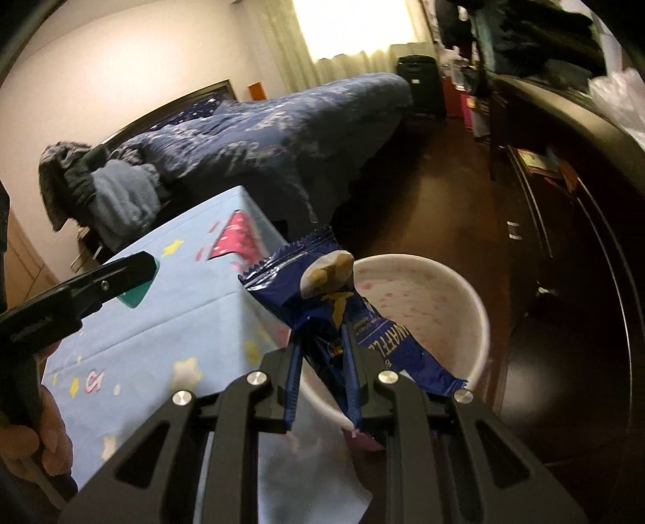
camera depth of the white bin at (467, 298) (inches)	9.6
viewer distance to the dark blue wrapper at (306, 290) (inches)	4.2
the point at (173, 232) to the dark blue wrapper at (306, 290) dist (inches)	16.3
